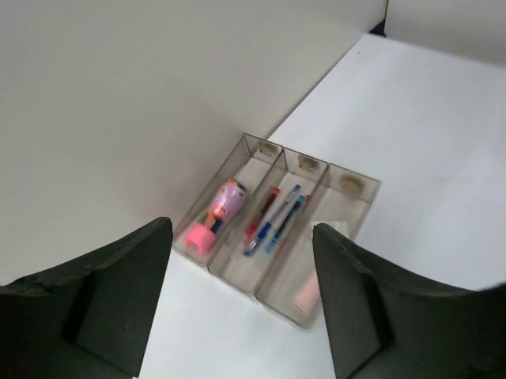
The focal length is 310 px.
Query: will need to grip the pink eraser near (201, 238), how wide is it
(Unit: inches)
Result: 1.6 inches.
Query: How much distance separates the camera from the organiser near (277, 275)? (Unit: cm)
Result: 46.3 centimetres.
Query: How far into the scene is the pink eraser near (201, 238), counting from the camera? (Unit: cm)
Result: 47.8 centimetres.
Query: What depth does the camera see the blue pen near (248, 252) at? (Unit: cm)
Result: 48.6 centimetres.
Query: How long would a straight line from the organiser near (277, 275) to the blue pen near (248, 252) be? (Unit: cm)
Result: 5.8 centimetres.
